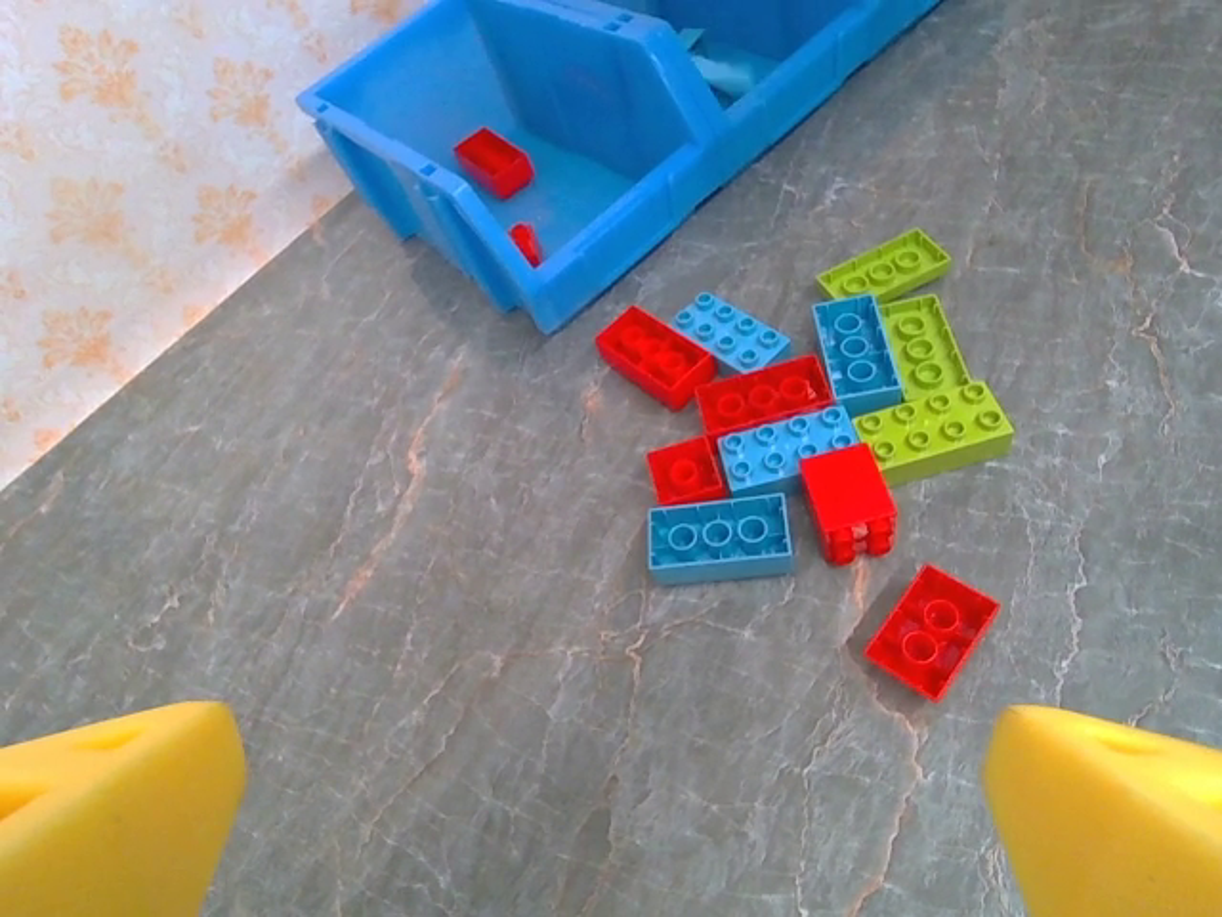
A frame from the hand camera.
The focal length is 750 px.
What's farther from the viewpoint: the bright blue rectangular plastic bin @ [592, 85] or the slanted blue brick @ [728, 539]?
Probably the bright blue rectangular plastic bin.
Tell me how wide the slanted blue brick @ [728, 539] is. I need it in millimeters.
It measures about 36 mm.
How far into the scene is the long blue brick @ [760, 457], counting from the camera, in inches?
I'd estimate 14.2 in.
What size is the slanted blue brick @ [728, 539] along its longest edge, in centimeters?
Maybe 6.4 cm.
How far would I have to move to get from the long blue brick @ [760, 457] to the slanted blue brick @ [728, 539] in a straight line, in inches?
Around 1.9 in, point to point.
